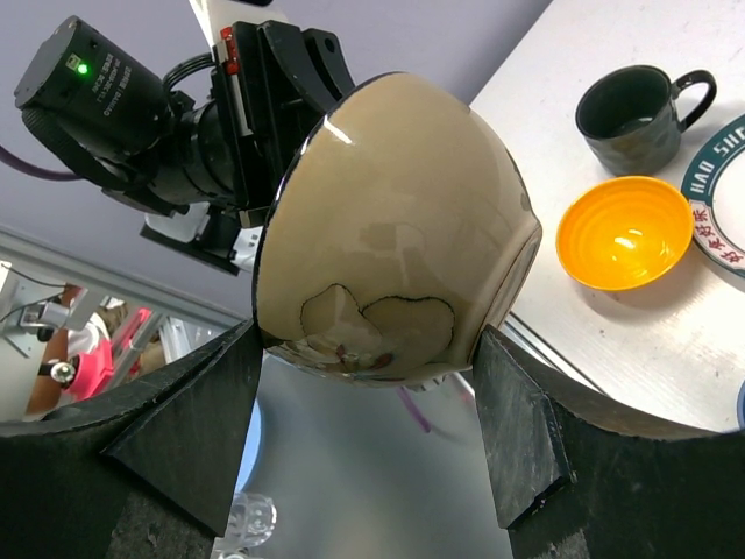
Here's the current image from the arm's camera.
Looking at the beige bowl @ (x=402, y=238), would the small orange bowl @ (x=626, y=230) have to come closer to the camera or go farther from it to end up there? closer
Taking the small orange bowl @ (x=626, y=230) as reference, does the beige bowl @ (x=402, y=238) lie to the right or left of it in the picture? left
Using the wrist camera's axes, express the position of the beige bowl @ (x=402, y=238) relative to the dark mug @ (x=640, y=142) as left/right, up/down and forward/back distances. 0.256 m left, 0.126 m down, 0.342 m back
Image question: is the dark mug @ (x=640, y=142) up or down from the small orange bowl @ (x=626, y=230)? up
